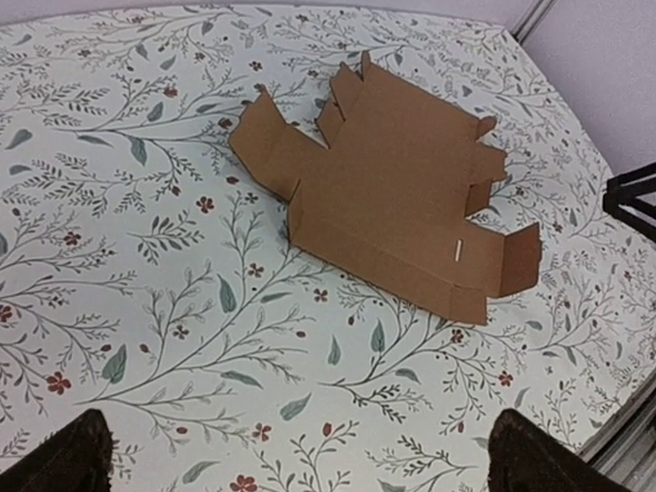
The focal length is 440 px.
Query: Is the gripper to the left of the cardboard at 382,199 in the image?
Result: Yes
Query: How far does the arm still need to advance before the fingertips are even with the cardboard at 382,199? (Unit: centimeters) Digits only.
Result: 37.0
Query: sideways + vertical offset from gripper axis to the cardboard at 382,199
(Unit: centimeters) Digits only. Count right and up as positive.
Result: (8.8, -9.3)
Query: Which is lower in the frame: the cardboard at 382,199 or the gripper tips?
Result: The gripper tips
